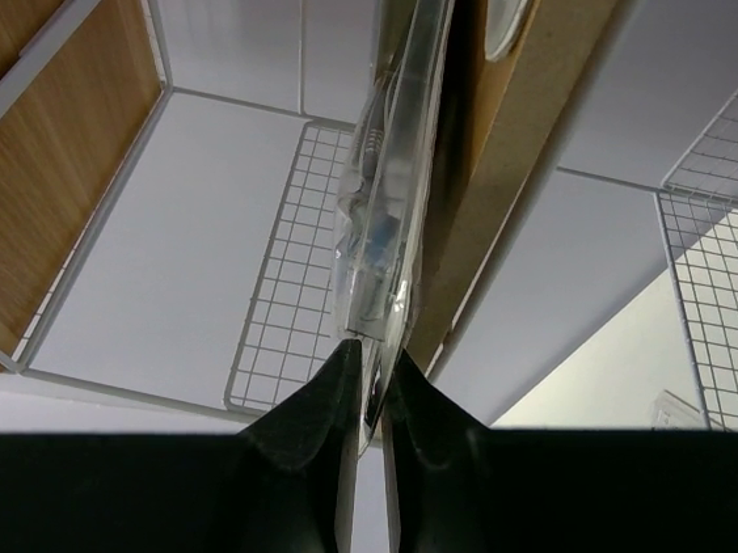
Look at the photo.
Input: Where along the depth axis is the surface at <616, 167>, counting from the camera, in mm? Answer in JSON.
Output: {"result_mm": 351}
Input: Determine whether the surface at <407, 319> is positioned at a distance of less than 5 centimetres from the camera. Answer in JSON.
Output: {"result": false}
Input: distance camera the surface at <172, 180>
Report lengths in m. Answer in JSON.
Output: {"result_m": 0.291}
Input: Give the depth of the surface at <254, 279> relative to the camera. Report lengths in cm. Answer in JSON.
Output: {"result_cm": 26.6}
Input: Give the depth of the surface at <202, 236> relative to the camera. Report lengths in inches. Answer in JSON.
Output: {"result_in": 10.8}
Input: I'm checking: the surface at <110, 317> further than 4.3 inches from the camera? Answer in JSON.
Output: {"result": true}
